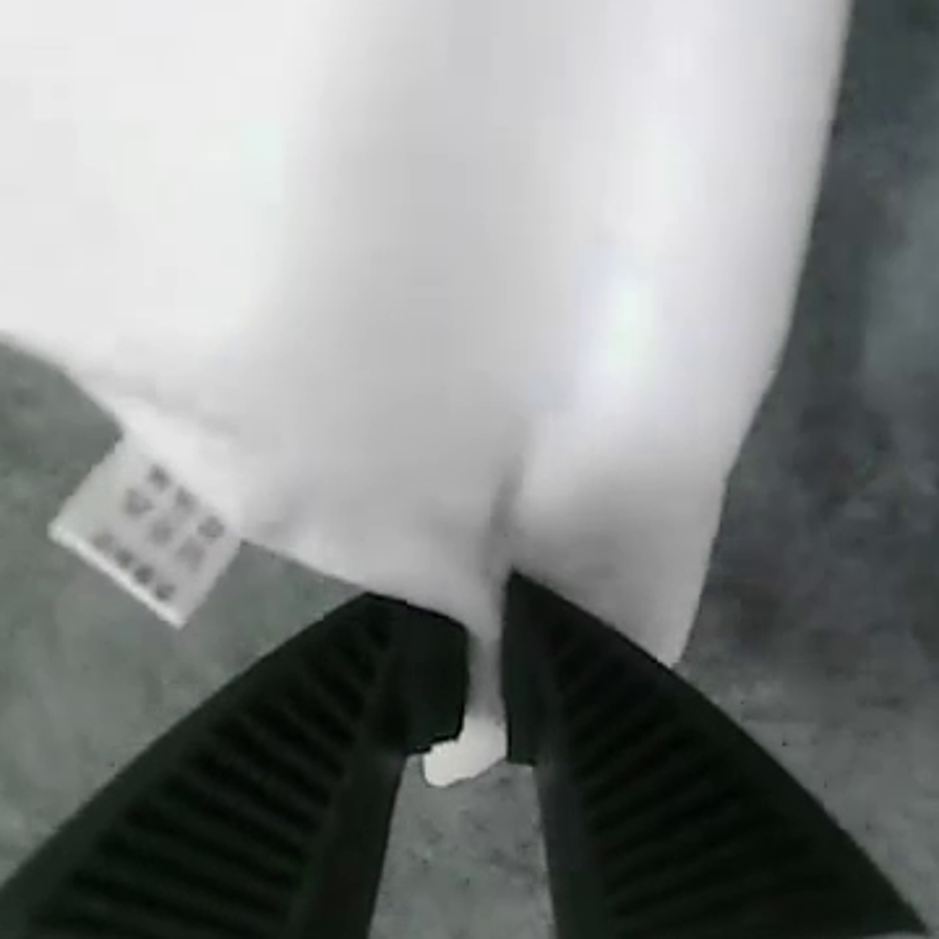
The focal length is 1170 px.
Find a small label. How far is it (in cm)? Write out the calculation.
Position in the image: (147, 533)
Edges: (81, 483), (210, 586)
Size in pixels = √((210 - 81)² + (586 - 483)²) = 165 px
Physical size ≈ 1.8 cm
Distance = focal length · physical size / size in pixels = 1170 · 1.8 / 165 = 12.8 cm
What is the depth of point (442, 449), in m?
0.113
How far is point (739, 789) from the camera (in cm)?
9.7
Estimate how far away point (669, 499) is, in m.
0.111
